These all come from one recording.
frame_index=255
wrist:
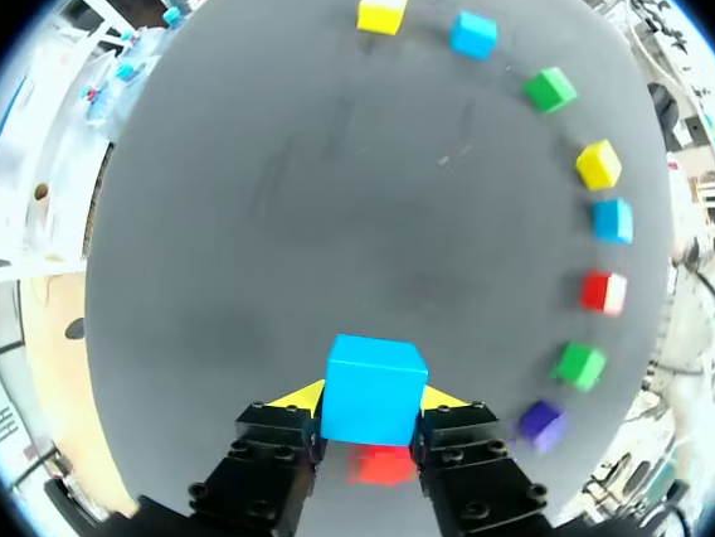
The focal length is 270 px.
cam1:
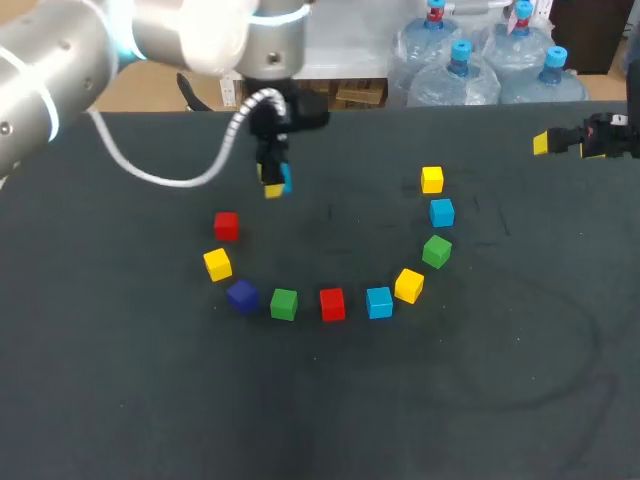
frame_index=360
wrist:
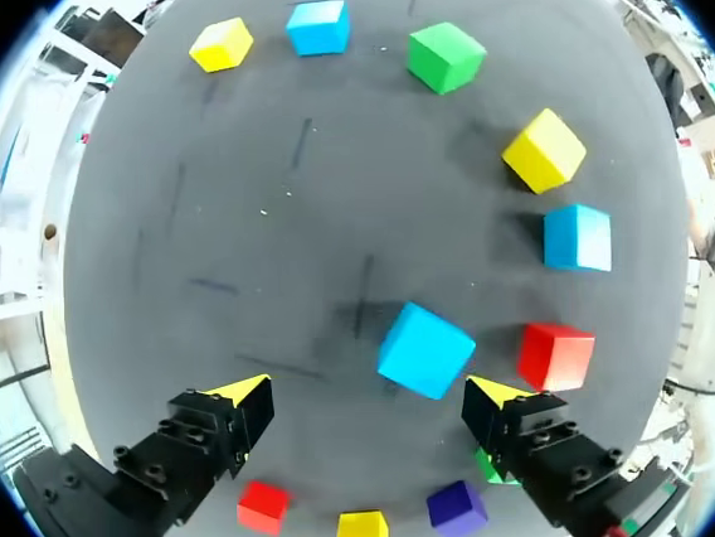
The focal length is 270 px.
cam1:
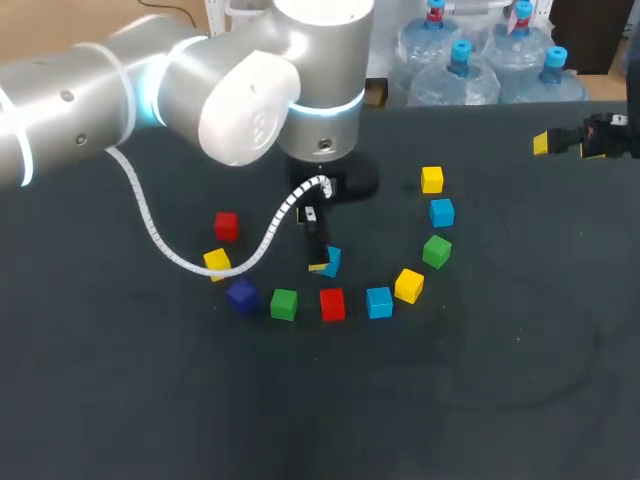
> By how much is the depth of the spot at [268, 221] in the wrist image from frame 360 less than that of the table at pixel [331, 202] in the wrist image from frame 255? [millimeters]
24 millimetres.
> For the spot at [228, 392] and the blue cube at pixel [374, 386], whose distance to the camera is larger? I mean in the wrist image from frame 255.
The spot at [228, 392].
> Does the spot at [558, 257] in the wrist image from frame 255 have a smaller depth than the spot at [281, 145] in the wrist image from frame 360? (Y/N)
N.
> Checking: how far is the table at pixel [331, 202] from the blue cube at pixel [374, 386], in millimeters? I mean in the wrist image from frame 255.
~113 millimetres.
